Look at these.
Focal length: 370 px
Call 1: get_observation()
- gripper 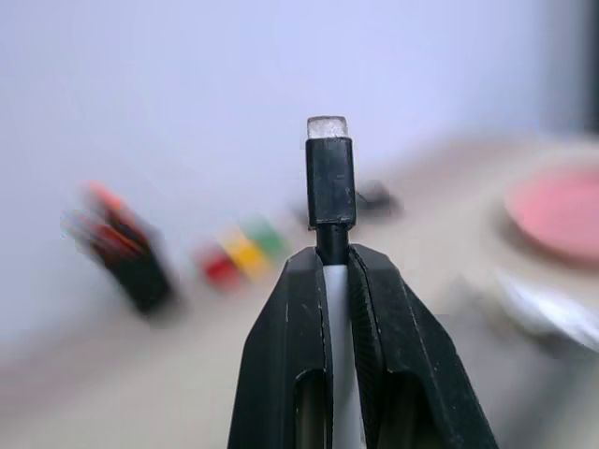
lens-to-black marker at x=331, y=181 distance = 4 inches
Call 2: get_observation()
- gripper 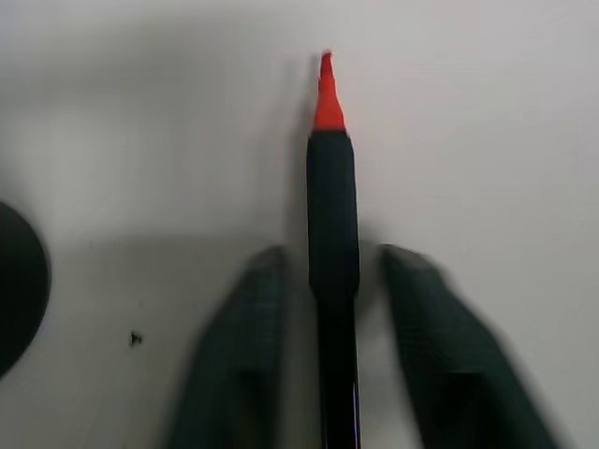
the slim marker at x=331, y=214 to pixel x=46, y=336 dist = 3 inches
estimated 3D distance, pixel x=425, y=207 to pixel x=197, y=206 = 3 inches
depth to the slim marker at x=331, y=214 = 4 inches
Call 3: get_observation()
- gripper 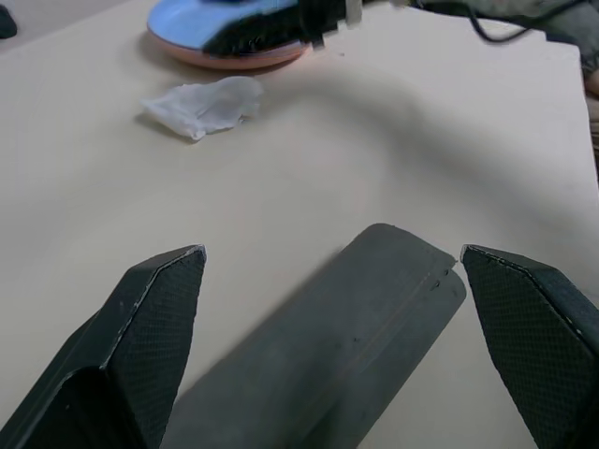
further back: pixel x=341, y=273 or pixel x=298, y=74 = pixel x=298, y=74
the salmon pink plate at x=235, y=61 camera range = 15 inches
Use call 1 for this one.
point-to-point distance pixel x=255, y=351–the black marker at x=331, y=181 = 2 inches
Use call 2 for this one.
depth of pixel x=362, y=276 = 4 inches
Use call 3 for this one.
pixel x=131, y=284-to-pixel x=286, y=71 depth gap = 13 inches
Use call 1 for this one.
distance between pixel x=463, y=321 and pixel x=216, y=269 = 14 inches
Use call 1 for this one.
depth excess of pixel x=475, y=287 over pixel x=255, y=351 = 12 inches
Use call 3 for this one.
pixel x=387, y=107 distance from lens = 14 inches
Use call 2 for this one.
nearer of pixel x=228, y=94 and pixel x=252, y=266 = pixel x=252, y=266
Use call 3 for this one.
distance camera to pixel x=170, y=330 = 3 inches
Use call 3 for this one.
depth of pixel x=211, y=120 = 13 inches
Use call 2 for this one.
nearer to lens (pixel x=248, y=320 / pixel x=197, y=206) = pixel x=248, y=320
